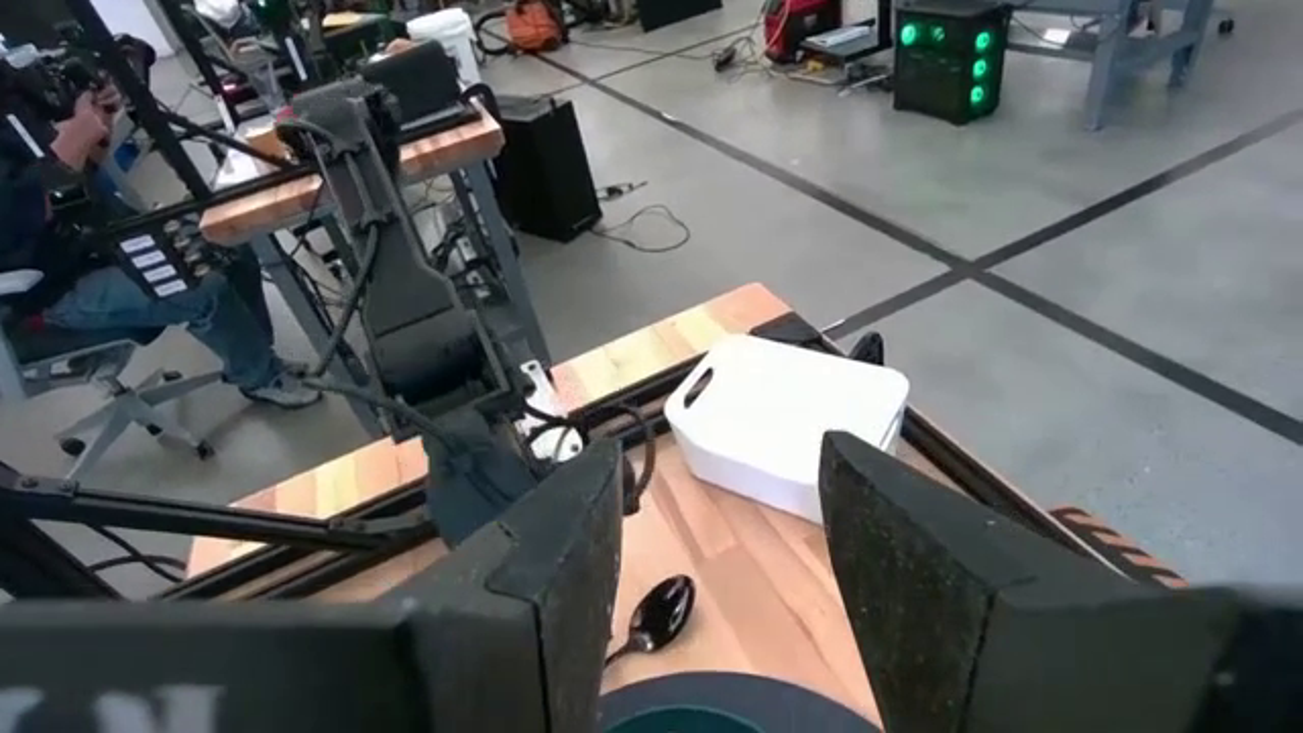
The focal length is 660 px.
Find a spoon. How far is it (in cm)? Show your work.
Pixel: (662, 611)
Opposite edges: (633, 612), (675, 637)
Apparent size = sqrt((675 - 633)^2 + (637 - 612)^2) = 49 px
Real size: about 4.0 cm
Depth = focal length * real size / apparent size = 660 * 4.0 / 49 = 53.9 cm
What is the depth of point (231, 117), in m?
2.404
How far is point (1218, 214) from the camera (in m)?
2.180
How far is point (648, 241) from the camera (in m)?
2.874
